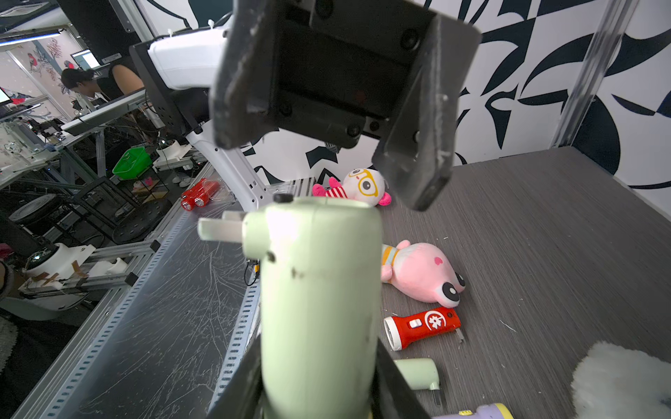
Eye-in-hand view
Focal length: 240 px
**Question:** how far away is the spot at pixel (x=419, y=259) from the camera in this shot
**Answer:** Around 40.1cm.

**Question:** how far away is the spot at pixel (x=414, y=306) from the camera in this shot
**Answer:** Around 43.9cm.

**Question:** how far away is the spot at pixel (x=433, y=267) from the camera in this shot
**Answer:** Around 39.0cm.

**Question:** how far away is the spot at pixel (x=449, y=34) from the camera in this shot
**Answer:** Around 8.5cm.

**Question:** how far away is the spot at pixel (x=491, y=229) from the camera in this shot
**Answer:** Around 51.0cm.

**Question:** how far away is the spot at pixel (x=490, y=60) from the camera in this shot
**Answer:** Around 56.3cm.

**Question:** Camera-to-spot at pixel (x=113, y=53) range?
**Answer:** Around 67.7cm.

